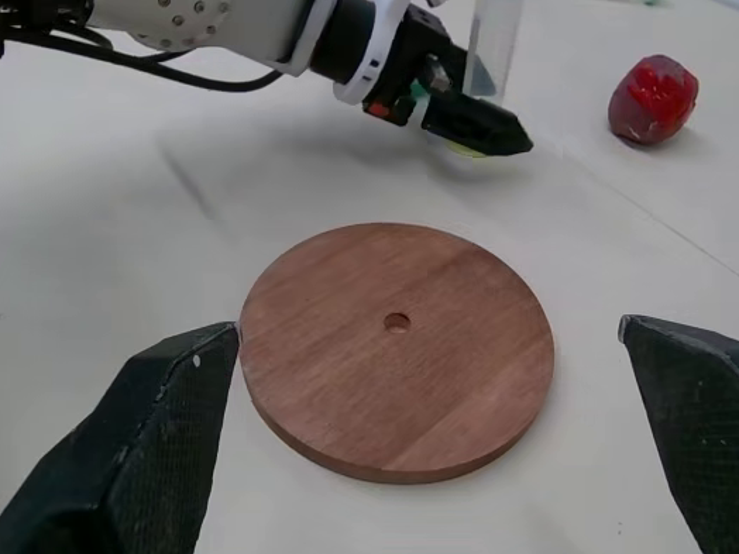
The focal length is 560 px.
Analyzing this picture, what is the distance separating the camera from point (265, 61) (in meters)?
0.305

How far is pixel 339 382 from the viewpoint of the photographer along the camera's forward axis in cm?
22.5

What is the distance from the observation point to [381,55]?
30.0cm

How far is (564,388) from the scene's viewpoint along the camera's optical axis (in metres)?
0.244

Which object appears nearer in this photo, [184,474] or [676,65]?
[184,474]

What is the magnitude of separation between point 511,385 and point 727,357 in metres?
0.160

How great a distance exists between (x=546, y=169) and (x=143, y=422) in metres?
0.343

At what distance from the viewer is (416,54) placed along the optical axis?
0.314 meters

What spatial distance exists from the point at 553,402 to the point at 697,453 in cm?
16.5

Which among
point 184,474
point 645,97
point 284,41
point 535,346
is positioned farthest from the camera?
point 645,97

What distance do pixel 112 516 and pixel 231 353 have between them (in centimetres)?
4.3

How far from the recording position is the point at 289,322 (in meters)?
0.245

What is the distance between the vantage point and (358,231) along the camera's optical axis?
0.290 metres

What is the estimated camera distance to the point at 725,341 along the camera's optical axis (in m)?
0.078

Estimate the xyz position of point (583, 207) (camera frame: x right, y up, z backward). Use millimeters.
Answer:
(130, 42, -339)

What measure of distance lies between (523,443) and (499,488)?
0.075 feet

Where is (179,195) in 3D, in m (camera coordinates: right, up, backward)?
(-0.107, 0.046, -0.319)

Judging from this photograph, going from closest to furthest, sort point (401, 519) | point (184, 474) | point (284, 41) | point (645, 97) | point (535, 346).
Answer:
point (184, 474)
point (401, 519)
point (535, 346)
point (284, 41)
point (645, 97)

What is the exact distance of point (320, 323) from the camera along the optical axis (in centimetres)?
24.5

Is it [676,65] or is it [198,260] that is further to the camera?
[676,65]

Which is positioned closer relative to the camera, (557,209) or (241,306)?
(241,306)

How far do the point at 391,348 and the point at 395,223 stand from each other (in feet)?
0.321

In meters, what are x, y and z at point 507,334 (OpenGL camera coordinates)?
(0.061, -0.026, -0.247)
